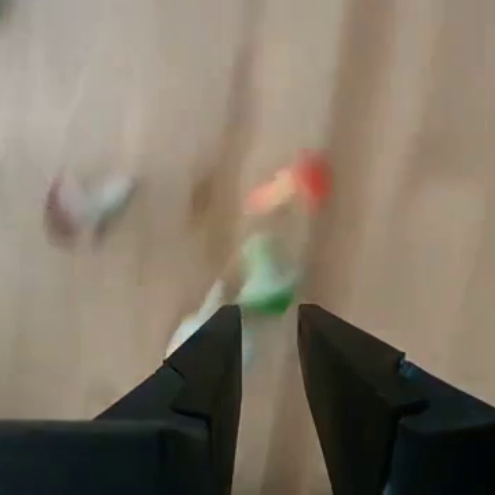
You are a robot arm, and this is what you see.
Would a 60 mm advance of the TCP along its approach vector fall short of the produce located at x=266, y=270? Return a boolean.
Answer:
True
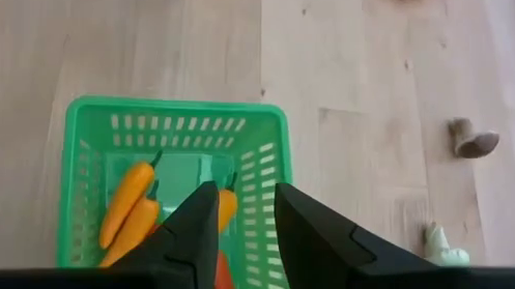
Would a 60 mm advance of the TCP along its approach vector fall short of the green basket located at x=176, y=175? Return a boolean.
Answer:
True
